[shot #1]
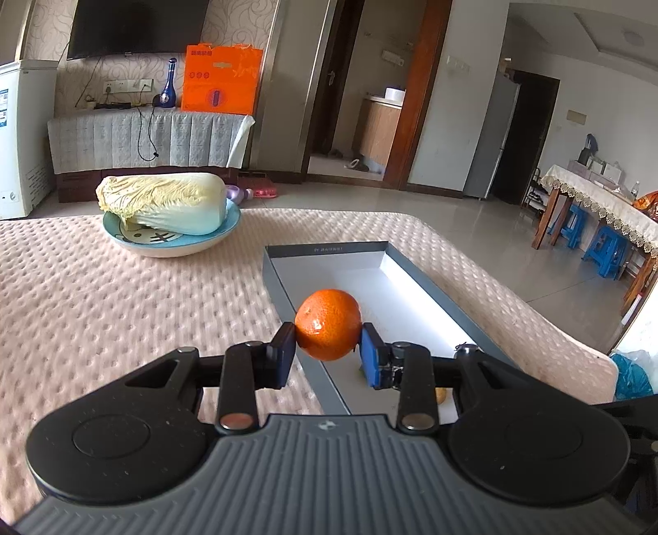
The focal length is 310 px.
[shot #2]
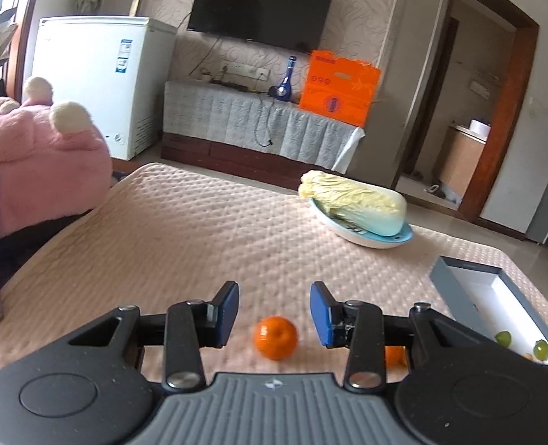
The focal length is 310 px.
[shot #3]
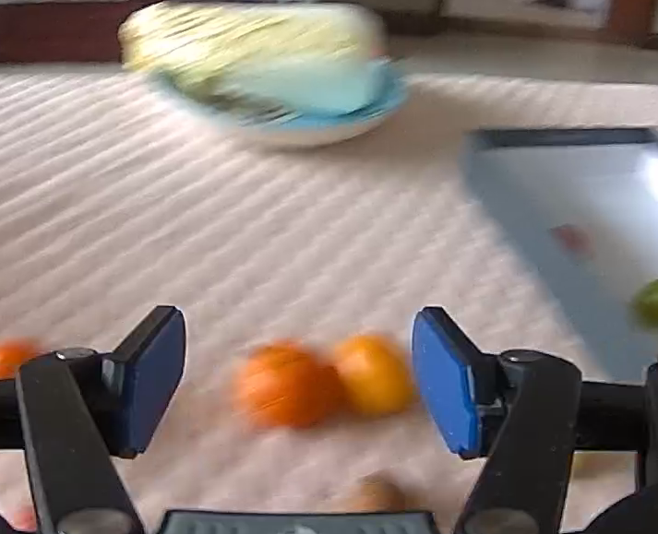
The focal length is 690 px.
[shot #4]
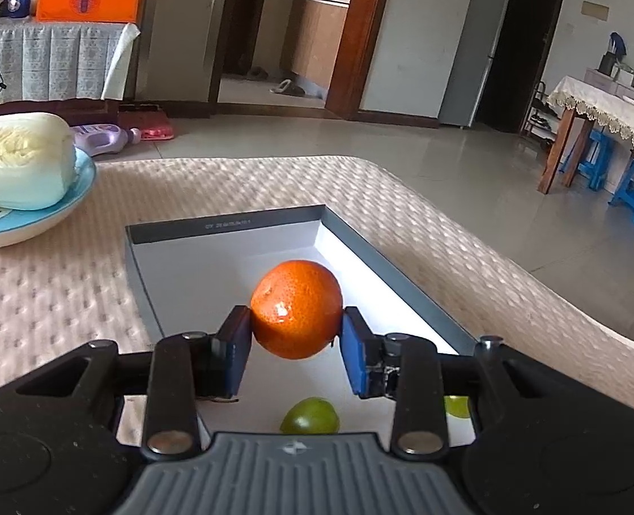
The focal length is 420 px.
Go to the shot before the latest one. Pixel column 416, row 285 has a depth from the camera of 38.4 cm.
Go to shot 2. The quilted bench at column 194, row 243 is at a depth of 39.5 cm.
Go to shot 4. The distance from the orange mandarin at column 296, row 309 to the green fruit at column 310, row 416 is 8.9 cm.
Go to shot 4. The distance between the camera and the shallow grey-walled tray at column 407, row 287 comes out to 29.6 cm.
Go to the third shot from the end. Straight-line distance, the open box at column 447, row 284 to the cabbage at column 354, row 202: 21.3 cm.
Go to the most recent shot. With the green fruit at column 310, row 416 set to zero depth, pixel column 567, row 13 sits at 294.2 cm.
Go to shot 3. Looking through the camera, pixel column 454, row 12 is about 253.8 cm away.
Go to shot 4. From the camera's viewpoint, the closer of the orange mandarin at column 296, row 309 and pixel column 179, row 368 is pixel column 179, row 368.
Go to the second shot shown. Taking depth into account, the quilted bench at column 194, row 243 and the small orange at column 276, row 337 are 18.9 cm apart.
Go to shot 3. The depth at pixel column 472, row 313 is 36.7 cm.
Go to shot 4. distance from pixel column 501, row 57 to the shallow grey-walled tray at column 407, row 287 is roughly 409.1 cm
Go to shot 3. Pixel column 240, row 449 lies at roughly 27.9 cm from the camera.
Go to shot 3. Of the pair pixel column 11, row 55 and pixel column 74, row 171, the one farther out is pixel column 11, row 55.
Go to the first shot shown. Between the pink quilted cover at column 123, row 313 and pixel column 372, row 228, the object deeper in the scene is pixel column 372, row 228.
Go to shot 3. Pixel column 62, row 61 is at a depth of 171.7 cm.
